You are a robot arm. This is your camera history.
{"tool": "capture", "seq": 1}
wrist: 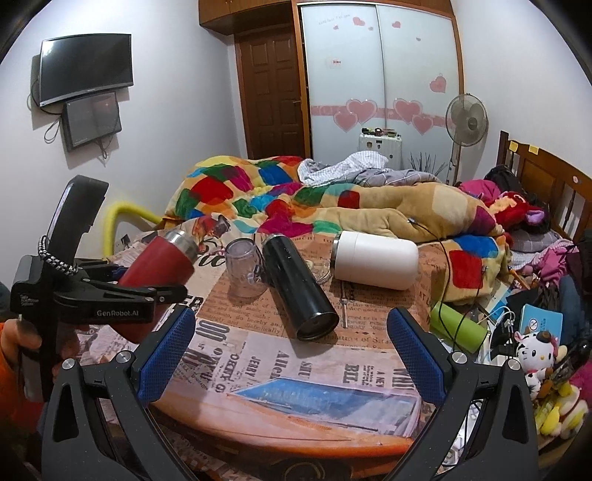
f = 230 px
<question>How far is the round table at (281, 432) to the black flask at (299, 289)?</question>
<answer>The actual distance between the round table at (281, 432) and the black flask at (299, 289) is close to 19.9 cm.</answer>
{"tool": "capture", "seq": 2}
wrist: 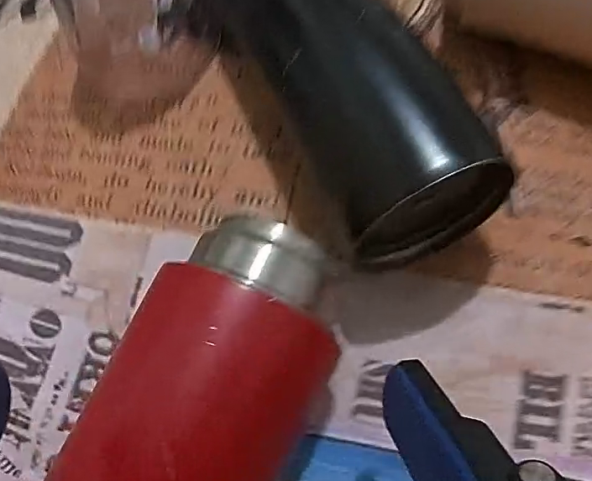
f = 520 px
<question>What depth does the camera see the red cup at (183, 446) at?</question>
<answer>The distance from the camera to the red cup at (183, 446) comes out to 11.6 cm.</answer>
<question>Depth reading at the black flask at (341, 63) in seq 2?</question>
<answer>From the lens, the black flask at (341, 63) in seq 2 is about 15.5 cm away.</answer>
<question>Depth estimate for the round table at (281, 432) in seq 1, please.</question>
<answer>The z-distance from the camera to the round table at (281, 432) in seq 1 is 20.4 cm.</answer>
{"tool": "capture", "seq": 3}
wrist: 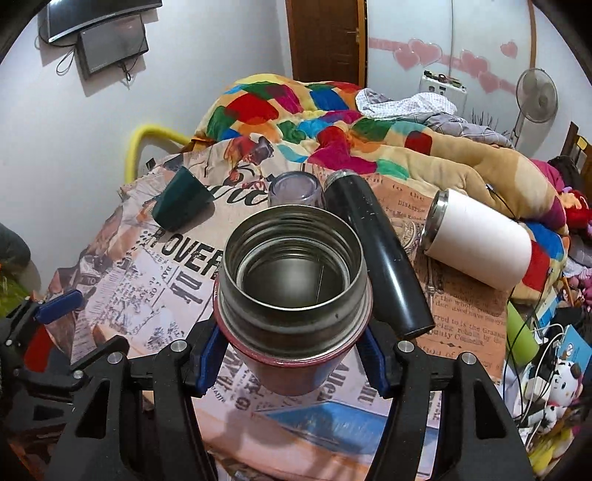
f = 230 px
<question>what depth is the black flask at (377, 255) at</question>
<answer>The depth of the black flask at (377, 255) is 19.5 cm.</answer>
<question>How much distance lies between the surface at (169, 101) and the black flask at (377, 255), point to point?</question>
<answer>The segment joining the surface at (169, 101) and the black flask at (377, 255) has a length of 157.2 cm.</answer>
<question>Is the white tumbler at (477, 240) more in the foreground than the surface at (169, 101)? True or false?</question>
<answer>True.</answer>
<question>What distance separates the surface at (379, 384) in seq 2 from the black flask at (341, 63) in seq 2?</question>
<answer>The segment joining the surface at (379, 384) in seq 2 and the black flask at (341, 63) in seq 2 has a length of 10.5 cm.</answer>
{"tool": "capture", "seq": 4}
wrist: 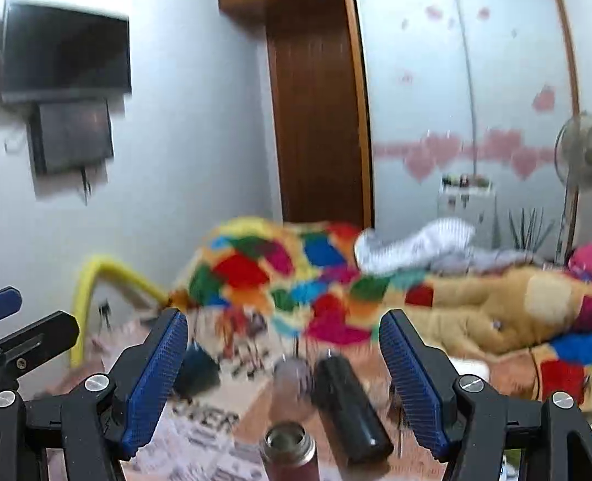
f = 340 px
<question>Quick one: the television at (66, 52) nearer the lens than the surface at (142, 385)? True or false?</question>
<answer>False.</answer>
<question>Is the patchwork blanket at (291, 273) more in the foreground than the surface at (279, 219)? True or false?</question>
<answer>True.</answer>
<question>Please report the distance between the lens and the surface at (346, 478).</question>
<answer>Along the camera's viewing axis, the surface at (346, 478) is 36.2 cm out.</answer>
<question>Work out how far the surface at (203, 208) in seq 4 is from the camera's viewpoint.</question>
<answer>The image puts the surface at (203, 208) in seq 4 at a depth of 228.9 cm.</answer>
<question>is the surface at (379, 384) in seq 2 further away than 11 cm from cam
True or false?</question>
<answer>True.</answer>
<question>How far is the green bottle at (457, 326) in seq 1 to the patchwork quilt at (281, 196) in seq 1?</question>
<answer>From the green bottle at (457, 326) in seq 1 to the patchwork quilt at (281, 196) in seq 1 it is 73.7 cm.</answer>
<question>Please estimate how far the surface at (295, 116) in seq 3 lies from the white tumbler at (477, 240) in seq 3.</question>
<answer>The estimated distance from the white tumbler at (477, 240) in seq 3 to the surface at (295, 116) in seq 3 is 72.2 cm.</answer>
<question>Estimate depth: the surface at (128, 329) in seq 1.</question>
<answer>The camera is separated from the surface at (128, 329) in seq 1 by 15.7 cm.</answer>
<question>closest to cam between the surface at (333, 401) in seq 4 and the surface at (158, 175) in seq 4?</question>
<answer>Of the surface at (158, 175) in seq 4 and the surface at (333, 401) in seq 4, the one nearer the lens is the surface at (333, 401) in seq 4.</answer>
